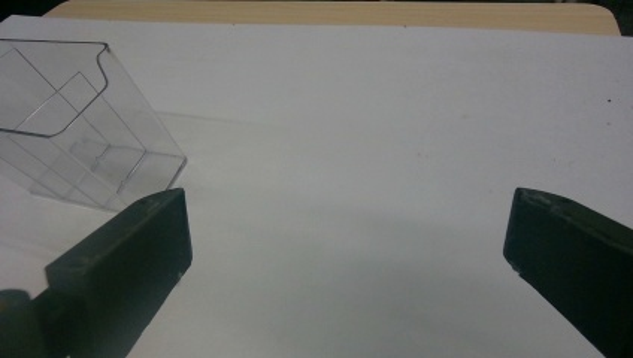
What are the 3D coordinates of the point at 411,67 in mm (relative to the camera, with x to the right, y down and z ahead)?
(85, -98, 288)

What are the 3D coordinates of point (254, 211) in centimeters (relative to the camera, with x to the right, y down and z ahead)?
(-4.2, 2.3, 22.5)

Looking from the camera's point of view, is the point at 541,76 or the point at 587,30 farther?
the point at 587,30

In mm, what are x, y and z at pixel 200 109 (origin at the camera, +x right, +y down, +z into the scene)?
(-106, -63, 299)

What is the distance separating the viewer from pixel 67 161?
0.594 feet

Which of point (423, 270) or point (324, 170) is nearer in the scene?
point (423, 270)

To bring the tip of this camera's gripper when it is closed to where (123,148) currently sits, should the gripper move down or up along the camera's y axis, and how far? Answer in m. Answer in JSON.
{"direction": "up", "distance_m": 0.026}

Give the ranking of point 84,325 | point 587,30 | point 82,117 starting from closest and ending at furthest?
point 84,325
point 82,117
point 587,30

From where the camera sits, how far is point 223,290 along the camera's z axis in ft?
0.640

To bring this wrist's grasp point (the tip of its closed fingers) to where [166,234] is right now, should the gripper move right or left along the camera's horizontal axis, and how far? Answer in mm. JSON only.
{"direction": "left", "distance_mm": 43}

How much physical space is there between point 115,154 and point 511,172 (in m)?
0.255

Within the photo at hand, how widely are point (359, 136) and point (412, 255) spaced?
10.1cm

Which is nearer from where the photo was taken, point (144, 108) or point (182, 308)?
point (182, 308)

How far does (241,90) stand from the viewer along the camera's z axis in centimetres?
30.7

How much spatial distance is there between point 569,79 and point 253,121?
25.5 cm

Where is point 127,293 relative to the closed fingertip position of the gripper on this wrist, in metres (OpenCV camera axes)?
(-0.045, 0.016, -0.050)

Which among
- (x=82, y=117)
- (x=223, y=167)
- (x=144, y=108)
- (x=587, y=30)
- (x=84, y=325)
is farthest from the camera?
(x=587, y=30)

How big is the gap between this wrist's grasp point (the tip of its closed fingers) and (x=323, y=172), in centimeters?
12.4

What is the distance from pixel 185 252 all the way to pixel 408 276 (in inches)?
5.42

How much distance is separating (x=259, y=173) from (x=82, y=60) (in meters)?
0.130

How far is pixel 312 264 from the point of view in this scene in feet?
0.644

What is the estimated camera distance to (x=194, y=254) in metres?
0.212

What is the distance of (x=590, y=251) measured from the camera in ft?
0.210

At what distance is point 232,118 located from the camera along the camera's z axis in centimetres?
28.5

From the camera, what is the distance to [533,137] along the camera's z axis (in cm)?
22.6

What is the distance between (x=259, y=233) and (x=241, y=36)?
253 mm

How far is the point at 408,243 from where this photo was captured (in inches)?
7.69
